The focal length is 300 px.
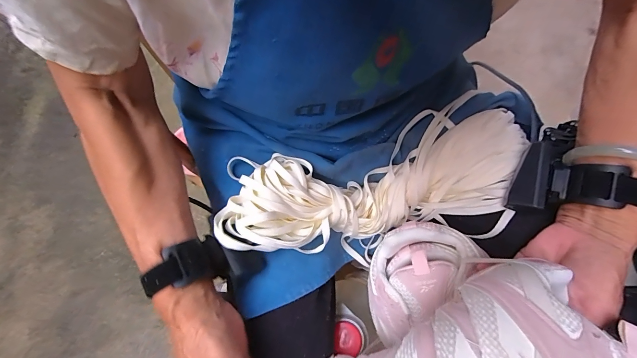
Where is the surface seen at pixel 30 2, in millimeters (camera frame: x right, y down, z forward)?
(-166, -102, 174)

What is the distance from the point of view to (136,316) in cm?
71.5

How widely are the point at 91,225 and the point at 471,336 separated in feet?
2.970

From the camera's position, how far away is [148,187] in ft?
0.817

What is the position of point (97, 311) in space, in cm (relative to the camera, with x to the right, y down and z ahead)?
(-53.5, 32.0, 73.1)

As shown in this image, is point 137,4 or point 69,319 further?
point 69,319

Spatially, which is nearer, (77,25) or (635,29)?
(77,25)

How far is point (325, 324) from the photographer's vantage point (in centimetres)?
31.3

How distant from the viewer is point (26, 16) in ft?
0.601

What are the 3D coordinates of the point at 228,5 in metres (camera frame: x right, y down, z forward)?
(-0.057, -0.110, 0.193)

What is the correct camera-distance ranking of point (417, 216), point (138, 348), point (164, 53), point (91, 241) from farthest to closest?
point (91, 241), point (138, 348), point (417, 216), point (164, 53)

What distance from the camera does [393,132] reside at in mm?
385

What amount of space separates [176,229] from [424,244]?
10.35 inches

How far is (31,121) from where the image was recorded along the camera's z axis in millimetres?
913

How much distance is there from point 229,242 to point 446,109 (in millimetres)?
285

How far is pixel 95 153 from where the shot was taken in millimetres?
247

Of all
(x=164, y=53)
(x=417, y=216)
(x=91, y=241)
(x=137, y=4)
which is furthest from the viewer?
(x=91, y=241)

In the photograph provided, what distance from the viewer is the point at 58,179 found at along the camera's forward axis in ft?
2.769

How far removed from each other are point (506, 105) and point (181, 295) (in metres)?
0.408

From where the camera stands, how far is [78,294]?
0.751 meters

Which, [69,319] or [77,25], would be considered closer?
[77,25]

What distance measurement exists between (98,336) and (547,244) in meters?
0.904

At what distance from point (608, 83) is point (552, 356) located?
0.224m
